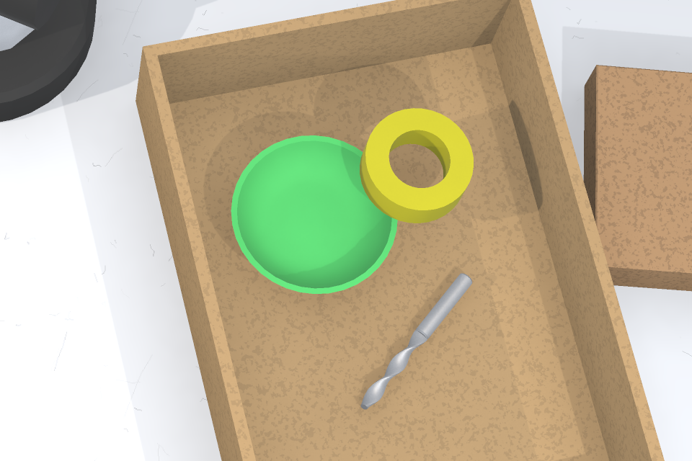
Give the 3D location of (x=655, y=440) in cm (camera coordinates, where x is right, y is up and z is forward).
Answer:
(15.0, -10.2, 124.3)

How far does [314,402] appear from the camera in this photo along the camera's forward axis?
1303mm

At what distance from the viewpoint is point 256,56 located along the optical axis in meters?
1.310

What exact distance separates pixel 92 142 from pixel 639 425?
0.320 meters

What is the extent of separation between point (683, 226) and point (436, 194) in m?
0.132

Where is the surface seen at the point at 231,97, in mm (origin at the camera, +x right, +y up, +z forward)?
(-60, 70, 1350)

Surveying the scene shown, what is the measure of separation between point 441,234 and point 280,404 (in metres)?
0.126

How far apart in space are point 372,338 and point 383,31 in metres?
0.159

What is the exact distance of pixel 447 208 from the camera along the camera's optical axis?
131.3cm

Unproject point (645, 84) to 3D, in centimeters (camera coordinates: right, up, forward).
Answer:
(15.8, 7.7, 135.0)

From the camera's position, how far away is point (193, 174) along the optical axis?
133.3 centimetres

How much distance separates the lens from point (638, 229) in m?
1.324

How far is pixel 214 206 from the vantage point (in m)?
1.329

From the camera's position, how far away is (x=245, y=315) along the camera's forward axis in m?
1.313

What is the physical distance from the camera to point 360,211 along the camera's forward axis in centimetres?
133.3

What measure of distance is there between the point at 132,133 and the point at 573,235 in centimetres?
23.7

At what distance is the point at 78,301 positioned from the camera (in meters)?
1.307

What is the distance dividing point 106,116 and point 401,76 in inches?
6.25
